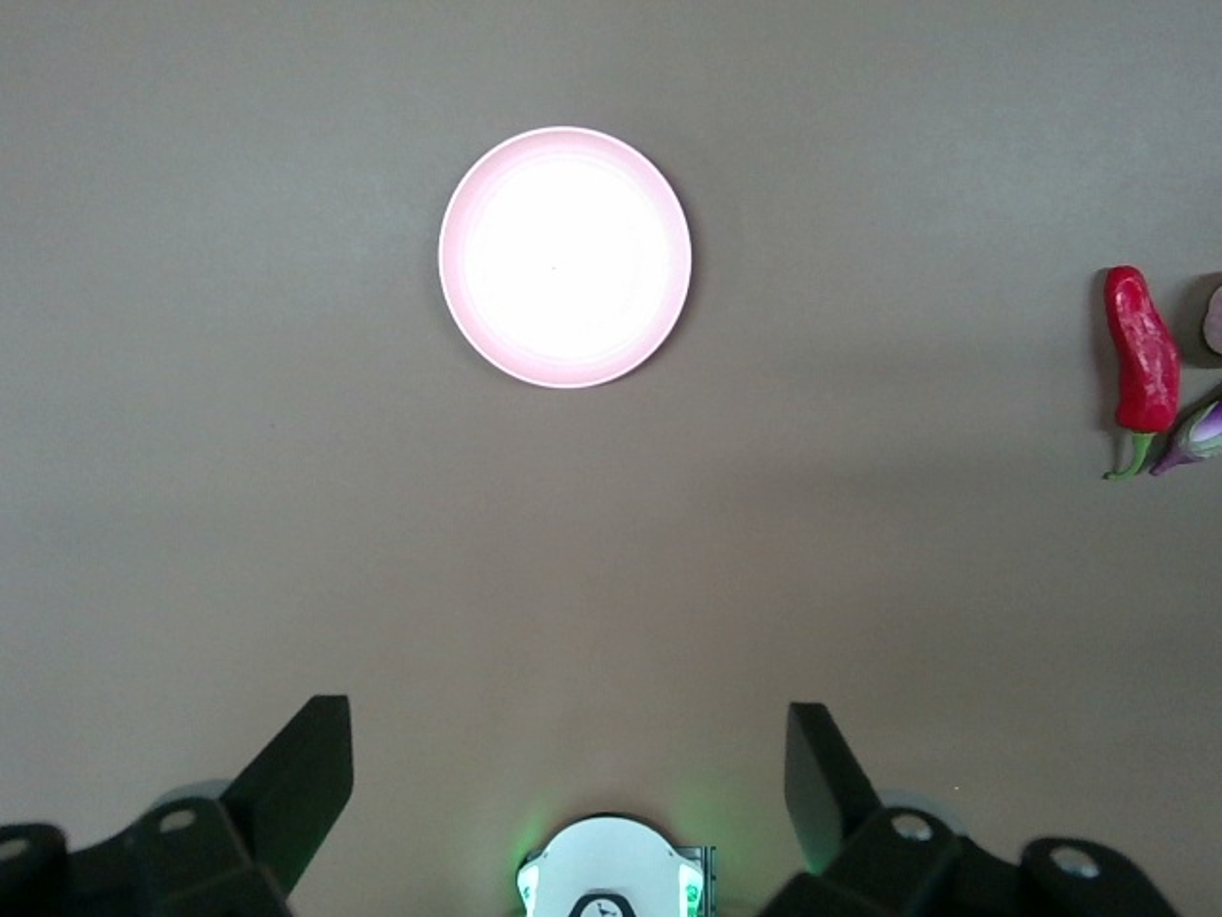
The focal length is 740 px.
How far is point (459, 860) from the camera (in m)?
0.761
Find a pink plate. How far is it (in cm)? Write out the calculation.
Position in the image: (566, 243)
Edges: (565, 128), (565, 386)
Size in the image = 386 - 128 = 258 px
Physical size: about 19.7 cm
Distance from the camera = focal length * physical size / size in the image = 740 * 19.7 / 258 = 56.5 cm
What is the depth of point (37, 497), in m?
0.671
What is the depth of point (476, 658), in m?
0.699
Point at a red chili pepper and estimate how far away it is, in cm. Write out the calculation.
Position in the image: (1148, 352)
Edges: (1142, 276), (1142, 463)
Size in the image = 463 - 276 = 187 px
Physical size: about 15.8 cm
Distance from the camera = focal length * physical size / size in the image = 740 * 15.8 / 187 = 62.5 cm
